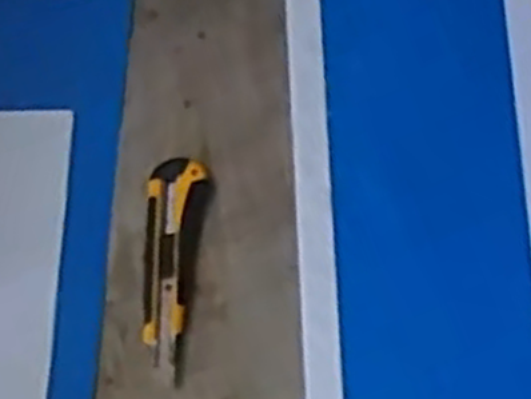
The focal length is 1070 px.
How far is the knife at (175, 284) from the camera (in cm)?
78.9
